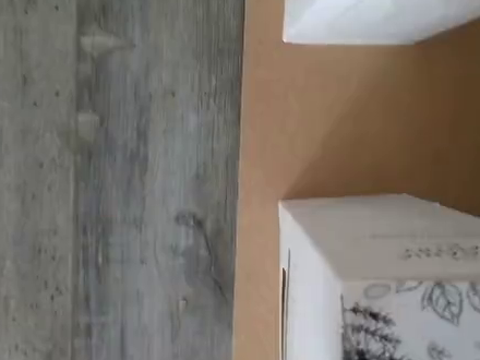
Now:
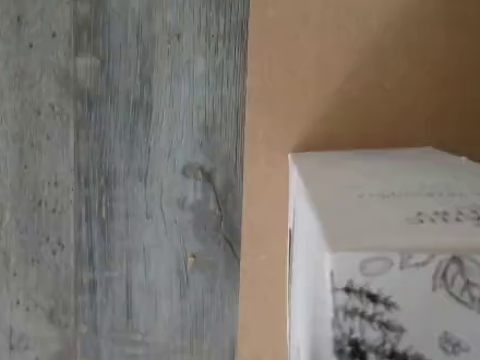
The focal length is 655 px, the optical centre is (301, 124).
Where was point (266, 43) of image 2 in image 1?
[258, 101]
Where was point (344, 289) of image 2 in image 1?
[351, 310]
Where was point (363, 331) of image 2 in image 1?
[368, 343]
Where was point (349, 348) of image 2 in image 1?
[357, 357]
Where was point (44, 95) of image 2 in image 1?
[46, 149]
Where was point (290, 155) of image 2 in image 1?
[280, 202]
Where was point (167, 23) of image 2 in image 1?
[163, 82]
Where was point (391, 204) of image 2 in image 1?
[382, 243]
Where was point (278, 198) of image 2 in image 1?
[269, 242]
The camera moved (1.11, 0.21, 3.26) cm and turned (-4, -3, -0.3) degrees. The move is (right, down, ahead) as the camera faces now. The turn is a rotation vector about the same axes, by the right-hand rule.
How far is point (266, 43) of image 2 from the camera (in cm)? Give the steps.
In image 1: (258, 101)
Lens distortion: small
With the camera's turn undone = (258, 101) rotated by (4, 3, 0.3) degrees = (292, 55)
Disparity in x = 292 - 266 = 26 px
Pixels from centre = 292 - 301 = -9 px
Depth = (focal length · move right - pixels from centre · move ahead) / disparity = (655 · 1.11 - (-9) · 3.26) / 26 = (727.05 - (-29.34)) / 26 = 756.39 / 26 = 29.1 cm
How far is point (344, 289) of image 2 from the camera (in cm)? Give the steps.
In image 1: (351, 310)
Lens distortion: small
With the camera's turn undone = (351, 310) rotated by (4, 3, 0.3) degrees = (384, 263)
Disparity in x = 384 - 344 = 40 px
Pixels from centre = 384 - 301 = 83 px
Depth = (focal length · move right - pixels from centre · move ahead) / disparity = (655 · 1.11 - 83 · 3.26) / 40 = (727.05 - 270.58) / 40 = 456.47 / 40 = 11.4 cm
